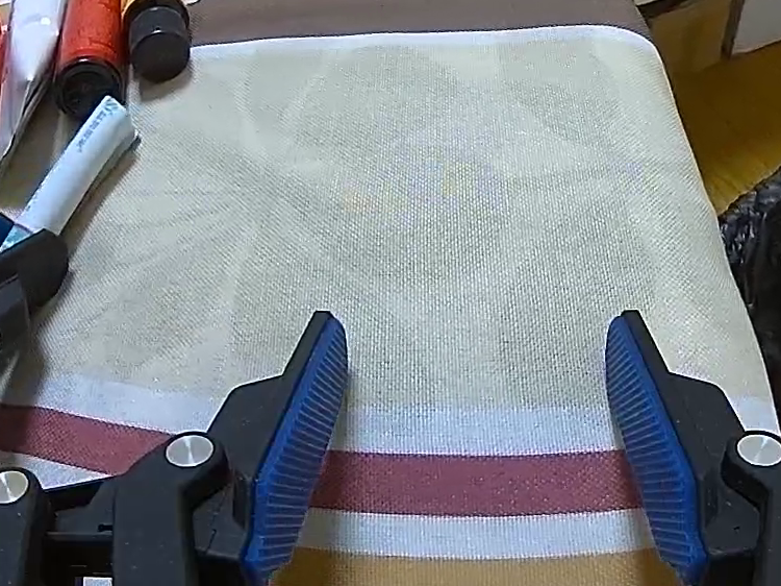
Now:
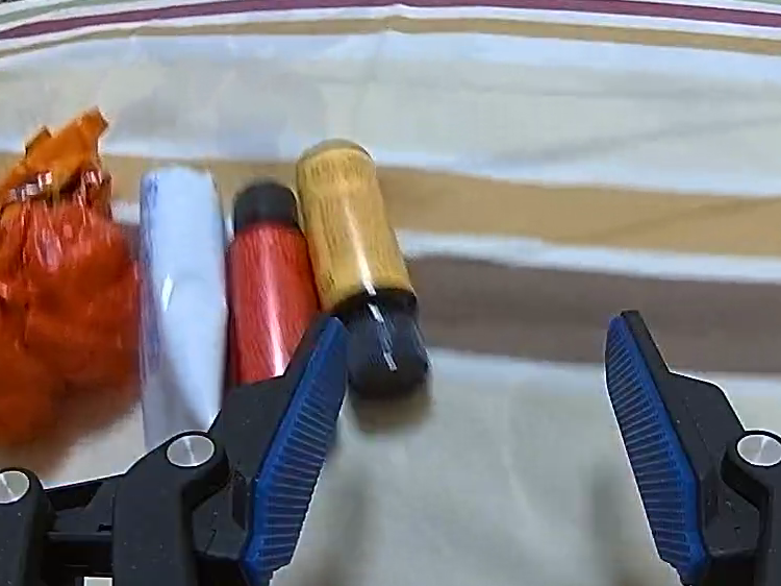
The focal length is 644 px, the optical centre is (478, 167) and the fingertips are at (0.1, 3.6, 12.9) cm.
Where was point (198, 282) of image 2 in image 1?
[40, 22]
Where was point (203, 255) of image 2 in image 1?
[47, 9]
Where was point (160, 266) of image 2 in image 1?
[18, 17]
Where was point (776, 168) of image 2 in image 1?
out of view
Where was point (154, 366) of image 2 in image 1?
[4, 82]
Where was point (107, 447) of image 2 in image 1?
out of view
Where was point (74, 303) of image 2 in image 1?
out of view
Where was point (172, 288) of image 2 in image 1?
[22, 27]
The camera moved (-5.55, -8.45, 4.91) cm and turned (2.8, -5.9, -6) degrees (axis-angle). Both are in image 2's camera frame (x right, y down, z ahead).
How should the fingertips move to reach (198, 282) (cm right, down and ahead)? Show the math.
Match in image 1: (40, 22)
Lens distortion: too large to triangulate
Depth ≈ 14.8 cm
Right of the camera ≈ -7.0 cm
Down from the camera ≈ 2.8 cm
Offset = (right, down, depth) - fingertips = (-7.0, 2.8, 14.8) - (0.1, 3.6, 12.9) = (-7.1, -0.8, 1.9) cm
Between the fingers? no
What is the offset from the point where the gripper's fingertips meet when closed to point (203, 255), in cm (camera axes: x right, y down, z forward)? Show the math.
Match in image 1: (47, 9)
Lens distortion: too large to triangulate
Depth ≈ 15.6 cm
Right of the camera ≈ -7.2 cm
Down from the camera ≈ 2.3 cm
Offset = (right, down, depth) - fingertips = (-7.2, 2.3, 15.6) - (0.1, 3.6, 12.9) = (-7.3, -1.3, 2.7) cm
Between the fingers? no
